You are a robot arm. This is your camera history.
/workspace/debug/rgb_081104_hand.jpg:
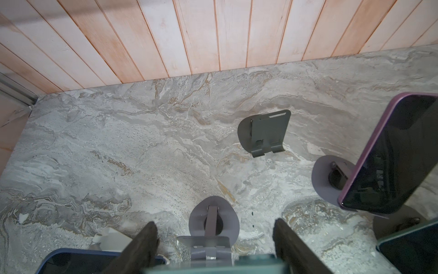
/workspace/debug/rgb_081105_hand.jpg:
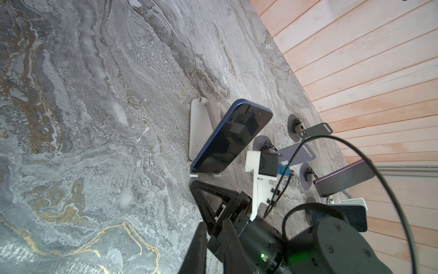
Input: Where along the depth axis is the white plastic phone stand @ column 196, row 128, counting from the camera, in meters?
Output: Its depth is about 0.292 m.
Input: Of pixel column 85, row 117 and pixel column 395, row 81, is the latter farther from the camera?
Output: Yes
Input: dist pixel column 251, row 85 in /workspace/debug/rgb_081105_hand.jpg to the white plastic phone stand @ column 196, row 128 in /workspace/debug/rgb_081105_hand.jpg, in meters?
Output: Best guess: 0.207 m.
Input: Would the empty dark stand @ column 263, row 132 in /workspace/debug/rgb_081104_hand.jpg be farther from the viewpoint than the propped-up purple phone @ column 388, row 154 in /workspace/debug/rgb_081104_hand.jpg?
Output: Yes
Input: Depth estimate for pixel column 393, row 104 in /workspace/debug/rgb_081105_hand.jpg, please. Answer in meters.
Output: Roughly 0.514 m.
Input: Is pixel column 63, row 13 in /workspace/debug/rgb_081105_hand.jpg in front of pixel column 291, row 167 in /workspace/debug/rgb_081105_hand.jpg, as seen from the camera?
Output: Yes
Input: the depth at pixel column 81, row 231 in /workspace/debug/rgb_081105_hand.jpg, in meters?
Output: Pixel column 81, row 231 in /workspace/debug/rgb_081105_hand.jpg sits about 0.186 m away.
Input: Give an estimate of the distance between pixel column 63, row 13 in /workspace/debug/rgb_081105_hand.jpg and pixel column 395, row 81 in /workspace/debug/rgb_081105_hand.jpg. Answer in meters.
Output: It's about 0.791 m.
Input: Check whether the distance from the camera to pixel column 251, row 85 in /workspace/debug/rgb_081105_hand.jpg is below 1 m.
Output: Yes
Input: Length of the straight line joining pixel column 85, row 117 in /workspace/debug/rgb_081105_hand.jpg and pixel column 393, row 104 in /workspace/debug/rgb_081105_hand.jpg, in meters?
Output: Somewhere around 0.835 m.
